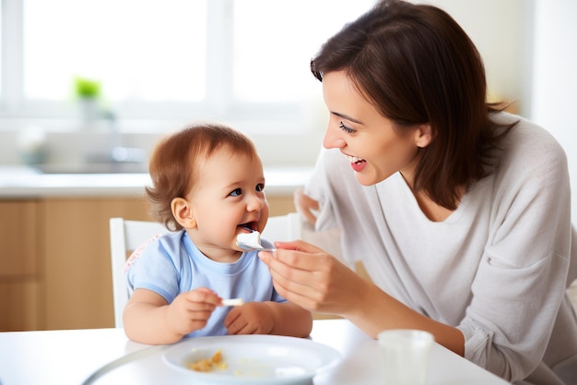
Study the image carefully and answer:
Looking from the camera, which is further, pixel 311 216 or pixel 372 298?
pixel 311 216

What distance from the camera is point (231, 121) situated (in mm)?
3381

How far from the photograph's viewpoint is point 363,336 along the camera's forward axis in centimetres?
118

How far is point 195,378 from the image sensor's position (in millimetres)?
923

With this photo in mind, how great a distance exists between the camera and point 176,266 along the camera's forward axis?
1.25 meters

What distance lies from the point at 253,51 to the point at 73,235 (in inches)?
55.6

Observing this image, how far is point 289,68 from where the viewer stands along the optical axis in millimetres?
3457

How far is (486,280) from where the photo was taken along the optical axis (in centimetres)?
139

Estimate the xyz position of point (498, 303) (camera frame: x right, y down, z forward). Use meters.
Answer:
(0.40, 0.21, 1.38)

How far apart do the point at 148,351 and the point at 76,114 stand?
93.1 inches

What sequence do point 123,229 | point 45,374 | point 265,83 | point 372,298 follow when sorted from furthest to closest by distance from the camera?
point 265,83, point 123,229, point 372,298, point 45,374

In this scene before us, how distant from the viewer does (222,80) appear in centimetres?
337

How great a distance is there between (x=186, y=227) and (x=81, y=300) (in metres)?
1.25

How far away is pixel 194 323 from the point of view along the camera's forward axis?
1.06 m

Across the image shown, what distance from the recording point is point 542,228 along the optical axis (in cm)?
137

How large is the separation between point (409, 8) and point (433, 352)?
2.17 ft

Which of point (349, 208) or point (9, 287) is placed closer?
point (349, 208)

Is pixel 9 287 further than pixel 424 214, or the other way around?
pixel 9 287

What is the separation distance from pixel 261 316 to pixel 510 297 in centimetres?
50

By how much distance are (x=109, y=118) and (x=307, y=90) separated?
0.93m

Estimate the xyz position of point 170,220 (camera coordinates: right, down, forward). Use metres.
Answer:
(-0.23, 0.05, 1.40)

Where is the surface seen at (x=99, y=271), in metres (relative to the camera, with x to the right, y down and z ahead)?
(-0.63, 0.26, 2.42)

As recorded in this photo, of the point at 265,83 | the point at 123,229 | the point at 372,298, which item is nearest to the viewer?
the point at 372,298
